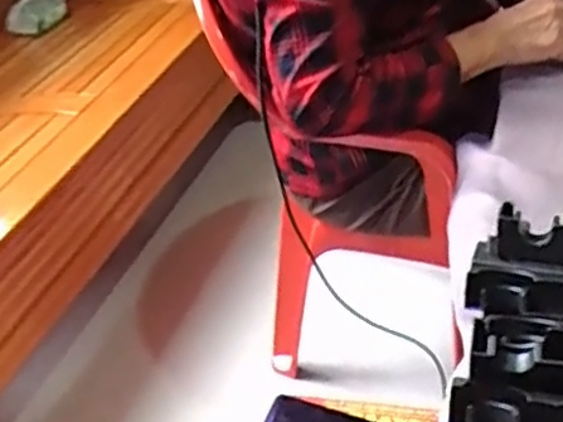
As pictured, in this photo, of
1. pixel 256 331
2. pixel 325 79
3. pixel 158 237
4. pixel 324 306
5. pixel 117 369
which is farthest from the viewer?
pixel 158 237

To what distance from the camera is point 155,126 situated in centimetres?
162.5

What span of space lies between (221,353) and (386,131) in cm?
70.0

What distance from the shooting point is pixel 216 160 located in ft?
6.108

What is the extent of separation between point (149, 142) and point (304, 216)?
2.031ft

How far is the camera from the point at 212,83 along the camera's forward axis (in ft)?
5.673

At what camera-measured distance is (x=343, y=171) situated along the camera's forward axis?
3.193 feet

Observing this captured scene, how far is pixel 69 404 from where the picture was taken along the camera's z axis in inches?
60.00

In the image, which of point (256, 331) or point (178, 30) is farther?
point (178, 30)

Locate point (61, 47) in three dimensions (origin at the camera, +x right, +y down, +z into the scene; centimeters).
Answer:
(-50.2, -37.4, 179.5)

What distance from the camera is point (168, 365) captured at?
59.16 inches

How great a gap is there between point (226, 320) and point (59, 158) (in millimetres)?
416

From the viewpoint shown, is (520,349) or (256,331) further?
(256,331)

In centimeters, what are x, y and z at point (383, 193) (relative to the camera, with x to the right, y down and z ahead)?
(13.1, -2.3, 98.7)

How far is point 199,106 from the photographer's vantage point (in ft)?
5.615

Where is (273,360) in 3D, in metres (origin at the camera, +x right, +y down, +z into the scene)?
(-0.013, 0.261, 1.351)

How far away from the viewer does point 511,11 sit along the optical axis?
2.960 feet

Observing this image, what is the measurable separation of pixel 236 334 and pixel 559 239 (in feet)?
3.263

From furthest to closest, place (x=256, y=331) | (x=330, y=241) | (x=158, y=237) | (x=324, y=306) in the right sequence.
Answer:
(x=158, y=237), (x=256, y=331), (x=324, y=306), (x=330, y=241)

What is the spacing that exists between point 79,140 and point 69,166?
0.161 feet

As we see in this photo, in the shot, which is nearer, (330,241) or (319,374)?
(330,241)

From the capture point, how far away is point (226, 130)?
2005mm

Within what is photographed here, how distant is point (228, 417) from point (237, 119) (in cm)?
85.2
